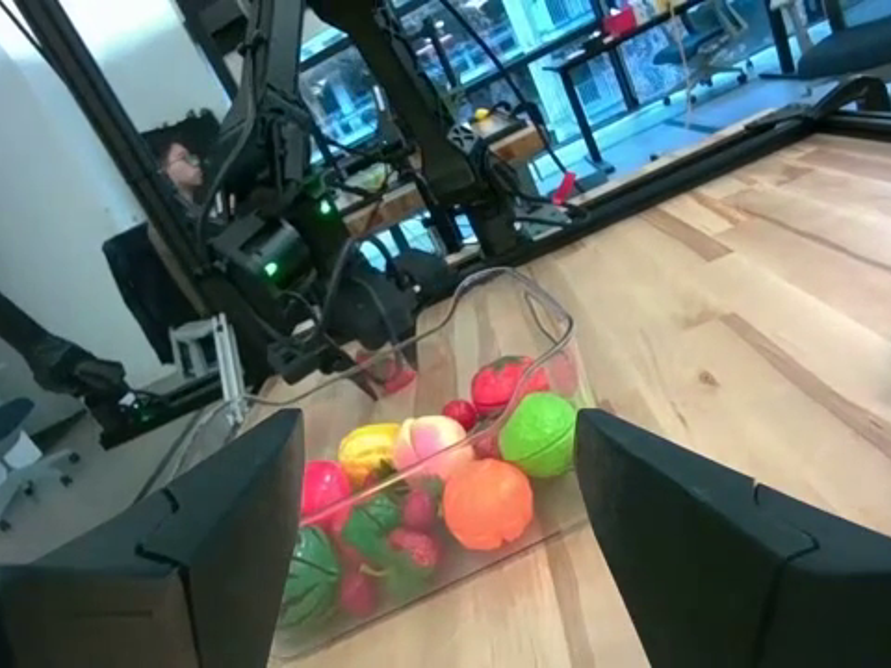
Q1. Gripper needs to go left or right to reach the lime-green fruit located at (539, 429)?
A1. Right.

Q2. In the camera on the hand, the produce-filled tupperware located at (435, 492) is how much up or down from the gripper center line?
A2. Down by 0.129 metres.

